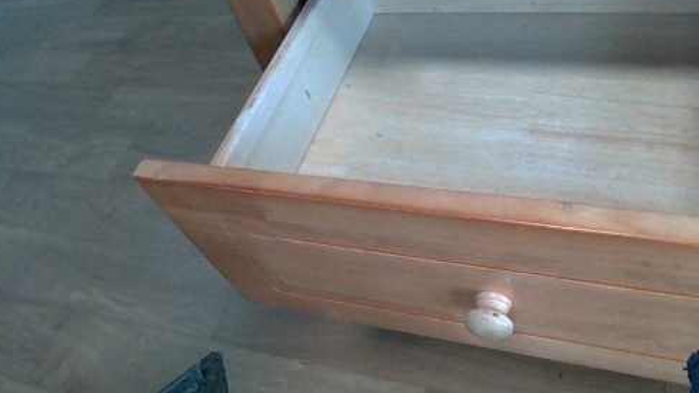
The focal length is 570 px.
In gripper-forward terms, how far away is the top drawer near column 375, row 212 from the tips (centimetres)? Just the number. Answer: 15
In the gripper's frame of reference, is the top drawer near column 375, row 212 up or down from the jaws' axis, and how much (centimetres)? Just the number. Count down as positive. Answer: 5
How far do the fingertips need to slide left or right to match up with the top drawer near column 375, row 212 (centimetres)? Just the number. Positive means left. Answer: 2
